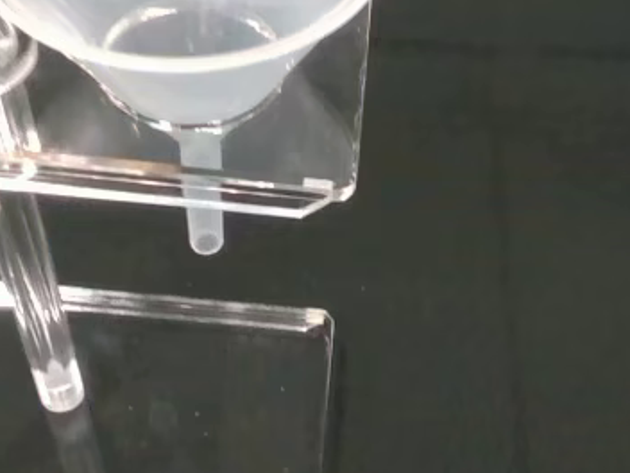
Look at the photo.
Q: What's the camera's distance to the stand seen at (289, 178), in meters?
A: about 0.248 m
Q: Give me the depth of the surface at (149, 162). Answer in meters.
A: about 0.250 m
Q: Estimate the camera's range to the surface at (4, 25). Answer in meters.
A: about 0.267 m
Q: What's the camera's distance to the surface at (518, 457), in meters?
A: about 0.411 m
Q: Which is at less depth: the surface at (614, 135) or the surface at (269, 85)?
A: the surface at (269, 85)
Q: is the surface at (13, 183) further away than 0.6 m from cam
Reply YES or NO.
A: NO
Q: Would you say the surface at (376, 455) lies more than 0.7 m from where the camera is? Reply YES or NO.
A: NO
